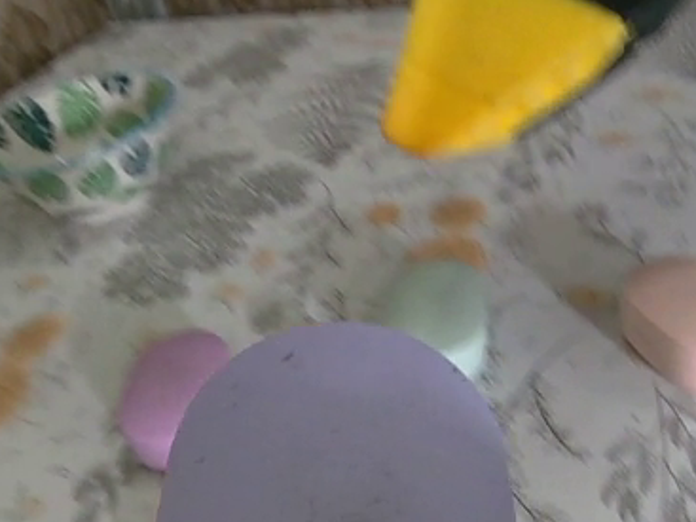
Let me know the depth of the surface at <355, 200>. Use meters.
0.409 m
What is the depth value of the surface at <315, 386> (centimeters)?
8.5 cm
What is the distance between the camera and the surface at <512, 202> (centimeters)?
38.1 cm
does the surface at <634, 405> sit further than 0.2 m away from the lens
yes
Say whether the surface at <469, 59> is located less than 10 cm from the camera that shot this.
no
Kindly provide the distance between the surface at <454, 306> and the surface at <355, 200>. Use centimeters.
14.0 cm
